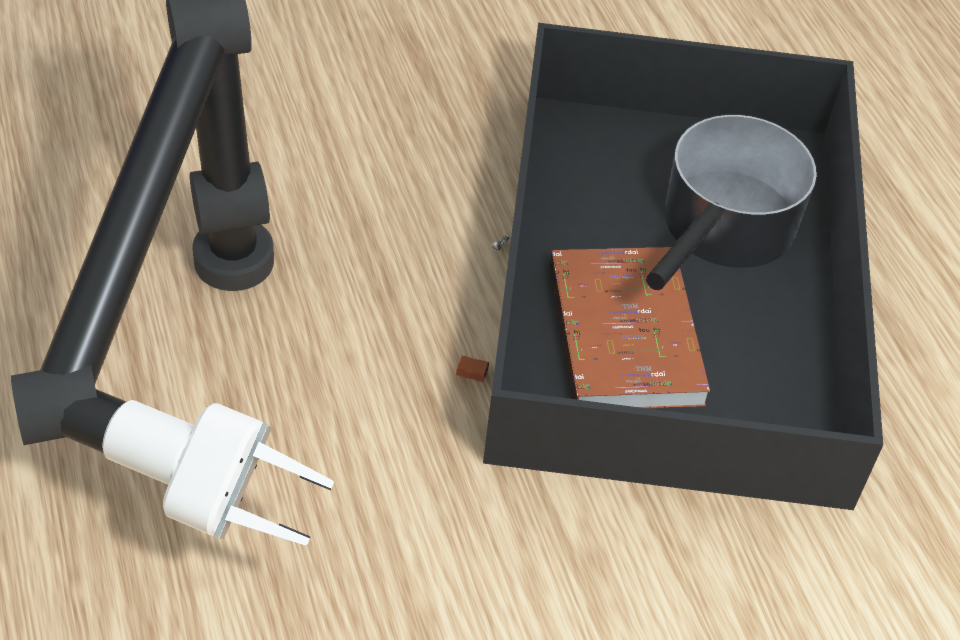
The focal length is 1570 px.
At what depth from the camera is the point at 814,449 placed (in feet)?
5.273

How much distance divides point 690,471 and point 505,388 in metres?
0.230

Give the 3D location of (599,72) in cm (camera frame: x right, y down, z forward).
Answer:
(15.4, -31.9, 202.4)

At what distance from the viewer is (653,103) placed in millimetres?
2054

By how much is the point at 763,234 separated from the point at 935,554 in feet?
1.398

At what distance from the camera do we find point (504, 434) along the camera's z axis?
164.3 centimetres

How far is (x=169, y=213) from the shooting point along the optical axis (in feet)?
6.203

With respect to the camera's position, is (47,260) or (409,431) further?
(47,260)

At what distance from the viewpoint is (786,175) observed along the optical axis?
1.951 metres

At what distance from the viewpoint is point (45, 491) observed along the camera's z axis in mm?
1625

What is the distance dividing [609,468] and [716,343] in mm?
238

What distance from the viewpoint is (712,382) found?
1777mm

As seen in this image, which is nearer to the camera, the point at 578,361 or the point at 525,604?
the point at 525,604

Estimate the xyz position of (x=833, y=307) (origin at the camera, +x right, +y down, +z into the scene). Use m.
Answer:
(0.420, -0.015, 1.864)

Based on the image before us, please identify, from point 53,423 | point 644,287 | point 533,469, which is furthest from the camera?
point 644,287

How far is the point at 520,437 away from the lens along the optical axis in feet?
5.393

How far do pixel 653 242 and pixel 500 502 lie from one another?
0.429m
